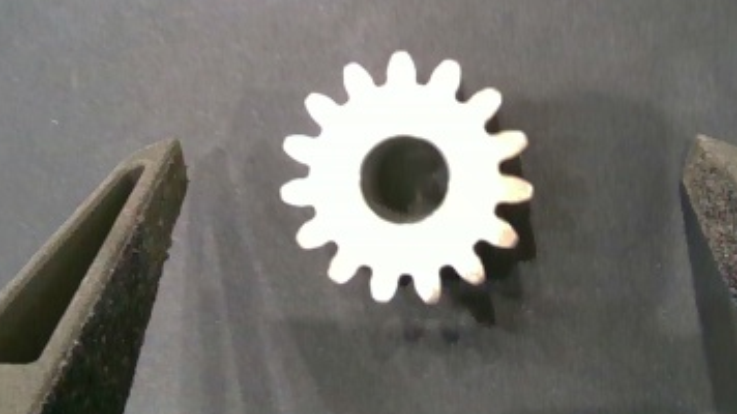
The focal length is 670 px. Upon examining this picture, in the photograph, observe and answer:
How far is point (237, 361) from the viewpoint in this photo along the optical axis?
0.473 ft

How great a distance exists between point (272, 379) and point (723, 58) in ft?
0.365

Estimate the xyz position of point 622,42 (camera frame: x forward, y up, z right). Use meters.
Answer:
(0.130, 0.032, 0.050)

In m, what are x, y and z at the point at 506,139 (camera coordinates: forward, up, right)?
(0.108, 0.011, 0.022)

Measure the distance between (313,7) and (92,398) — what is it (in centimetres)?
8.7

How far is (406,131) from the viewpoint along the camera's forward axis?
11.0 centimetres

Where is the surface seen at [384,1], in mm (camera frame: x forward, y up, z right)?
(136, 42, 3)

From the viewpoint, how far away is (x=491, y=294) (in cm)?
13.6

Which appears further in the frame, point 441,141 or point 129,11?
point 129,11

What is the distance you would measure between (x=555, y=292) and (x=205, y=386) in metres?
0.076

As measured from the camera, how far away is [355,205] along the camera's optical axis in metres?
0.111

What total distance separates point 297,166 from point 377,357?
1.69 inches

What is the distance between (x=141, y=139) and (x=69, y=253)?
54mm

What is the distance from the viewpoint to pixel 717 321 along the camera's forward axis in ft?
0.428

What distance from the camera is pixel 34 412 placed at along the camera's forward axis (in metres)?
0.072

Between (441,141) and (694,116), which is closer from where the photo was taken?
(441,141)

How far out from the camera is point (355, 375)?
14.1 cm

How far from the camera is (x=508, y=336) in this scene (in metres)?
0.136

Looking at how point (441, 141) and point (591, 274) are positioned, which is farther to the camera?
point (591, 274)

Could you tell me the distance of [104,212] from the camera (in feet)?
0.339

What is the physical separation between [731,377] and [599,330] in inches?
1.05
